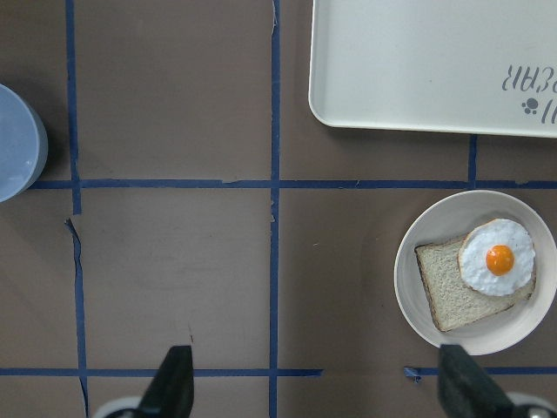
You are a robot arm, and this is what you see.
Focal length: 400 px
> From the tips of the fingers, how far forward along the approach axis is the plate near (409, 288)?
Approximately 327 mm.
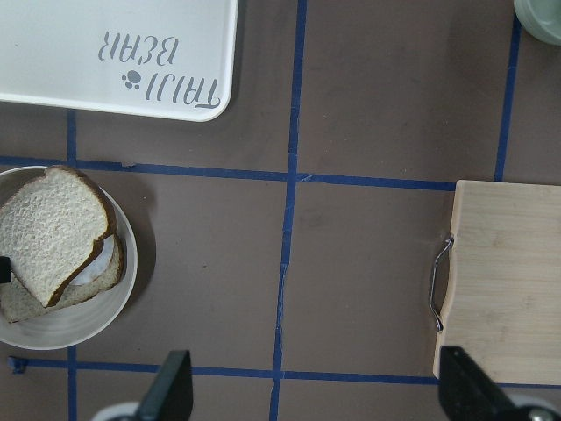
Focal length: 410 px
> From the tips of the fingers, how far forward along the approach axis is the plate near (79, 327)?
Approximately 292 mm.
